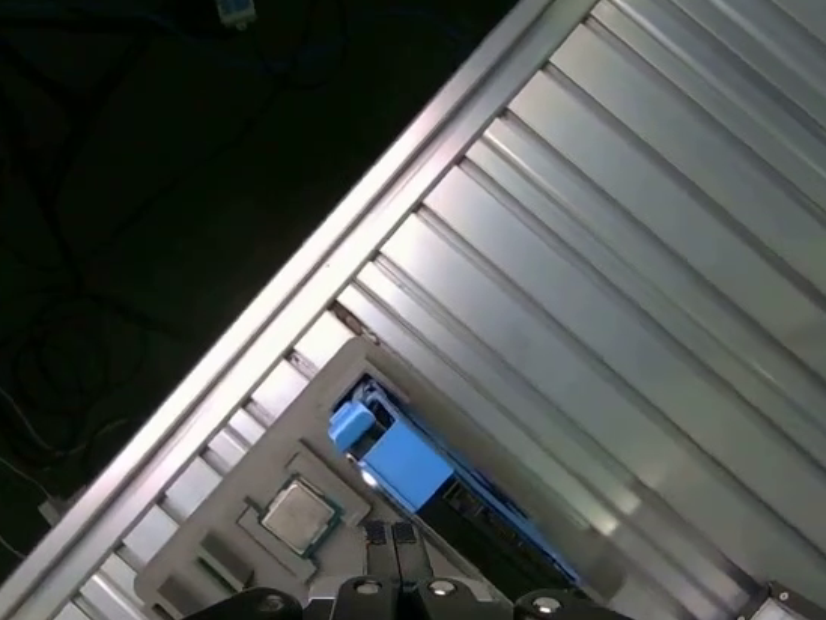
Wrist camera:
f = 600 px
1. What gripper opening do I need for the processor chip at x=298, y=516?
3.5 centimetres
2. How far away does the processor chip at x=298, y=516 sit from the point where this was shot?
34.2 centimetres
